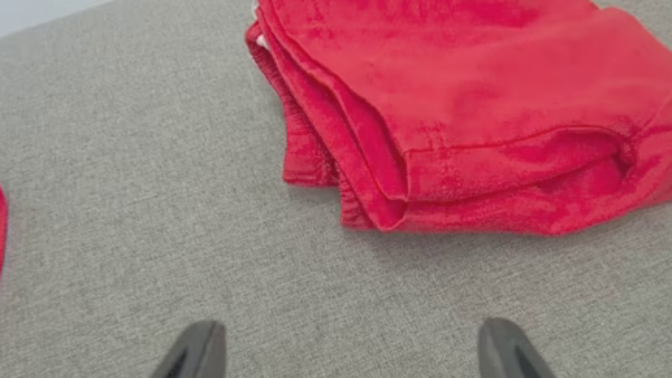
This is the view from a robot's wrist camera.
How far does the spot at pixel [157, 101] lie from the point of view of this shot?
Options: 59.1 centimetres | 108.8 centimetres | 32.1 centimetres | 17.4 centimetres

32.1 centimetres

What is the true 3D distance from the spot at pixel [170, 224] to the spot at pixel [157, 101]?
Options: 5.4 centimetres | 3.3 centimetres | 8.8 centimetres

8.8 centimetres

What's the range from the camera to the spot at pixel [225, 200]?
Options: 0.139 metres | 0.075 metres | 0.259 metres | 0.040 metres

0.259 metres

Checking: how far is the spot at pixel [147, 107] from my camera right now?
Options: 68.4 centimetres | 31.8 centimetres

31.8 centimetres

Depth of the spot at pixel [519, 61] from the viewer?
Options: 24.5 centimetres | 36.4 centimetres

24.5 centimetres

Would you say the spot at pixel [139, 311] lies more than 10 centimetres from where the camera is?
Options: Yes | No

Yes

